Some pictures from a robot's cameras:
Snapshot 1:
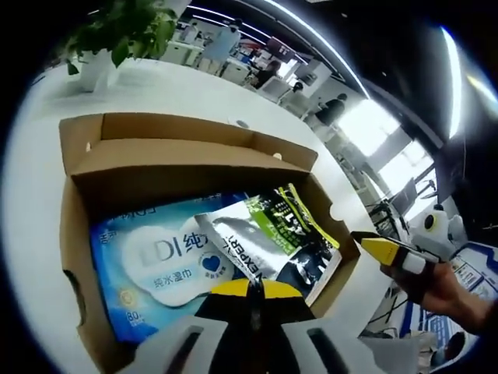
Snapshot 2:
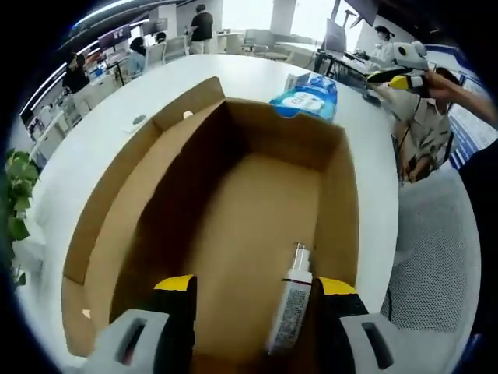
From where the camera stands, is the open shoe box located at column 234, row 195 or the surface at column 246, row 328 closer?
the surface at column 246, row 328

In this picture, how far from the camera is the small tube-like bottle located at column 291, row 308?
around 12.4 centimeters

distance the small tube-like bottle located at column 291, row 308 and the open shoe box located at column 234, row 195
around 14.5 centimeters

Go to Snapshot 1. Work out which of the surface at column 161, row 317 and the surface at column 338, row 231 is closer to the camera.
the surface at column 161, row 317

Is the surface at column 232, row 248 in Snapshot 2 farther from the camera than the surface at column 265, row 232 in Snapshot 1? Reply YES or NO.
YES

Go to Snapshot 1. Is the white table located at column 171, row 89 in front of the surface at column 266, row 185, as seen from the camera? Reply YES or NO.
NO

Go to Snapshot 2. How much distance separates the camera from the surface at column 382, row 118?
around 40.2 centimeters

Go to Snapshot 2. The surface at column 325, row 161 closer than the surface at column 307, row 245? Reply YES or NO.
NO

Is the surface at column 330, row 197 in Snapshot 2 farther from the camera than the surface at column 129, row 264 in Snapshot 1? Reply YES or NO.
YES

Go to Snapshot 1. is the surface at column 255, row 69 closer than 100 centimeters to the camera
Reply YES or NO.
NO

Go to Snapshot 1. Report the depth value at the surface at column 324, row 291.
around 15.3 centimeters

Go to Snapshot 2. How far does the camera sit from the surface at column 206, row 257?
around 16.6 centimeters

